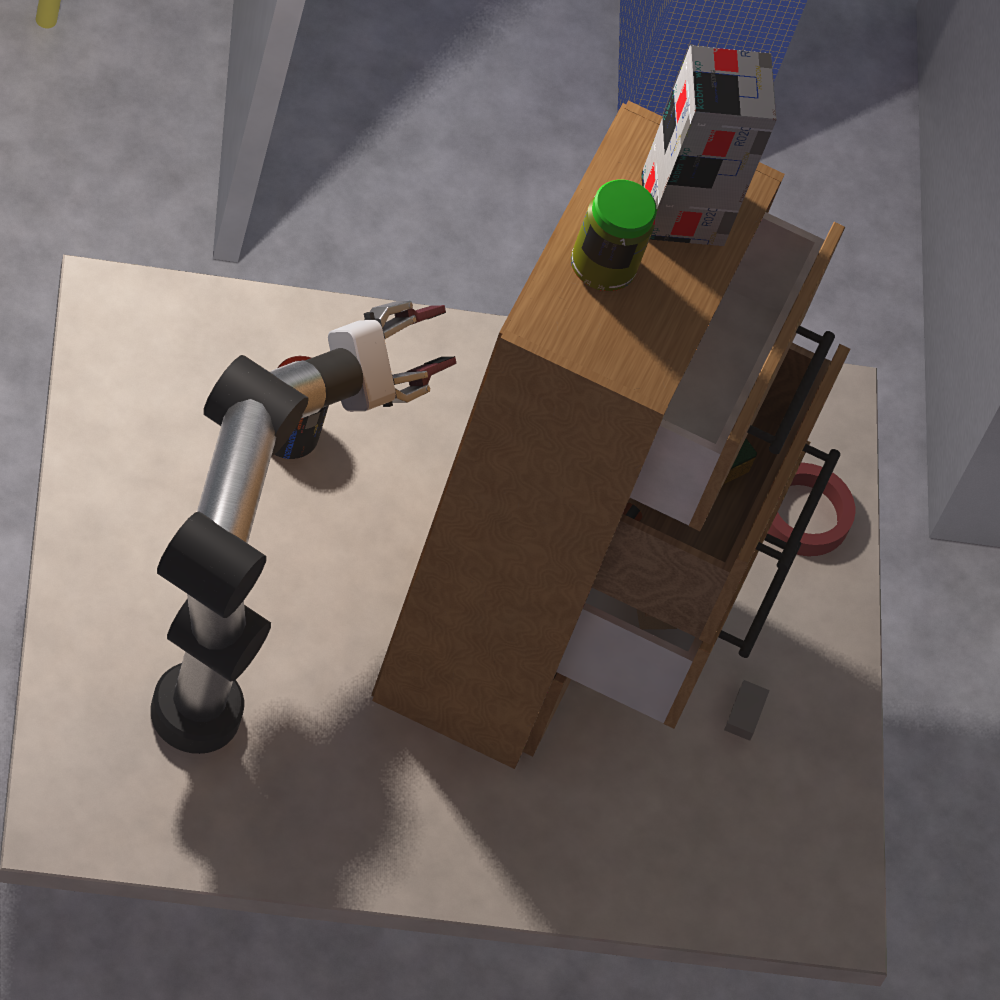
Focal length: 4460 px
1. Estimate depth: pixel (606, 685).
Options: 4.42 meters | 2.03 meters
4.42 meters
2. What is the range offset of the block at (746, 710) behind the box at (710, 143)?
Options: 0.37 meters | 0.21 meters | 0.66 meters
0.66 meters
3. Please compute the straight-line distance between the jar at (614, 235) and pixel (834, 227).
Options: 0.13 meters | 0.28 meters
0.28 meters
4. Could you work out the distance between pixel (371, 999) and the block at (746, 710)?
Options: 0.75 meters | 1.21 meters
0.75 meters
5. From this vantage point, how far off is pixel (682, 96)?
Options: 8.79 meters | 4.00 meters | 1.82 meters
4.00 meters
6. Estimate how far from the lens the jar at (614, 235) is.
Options: 3.99 meters | 8.78 meters
3.99 meters
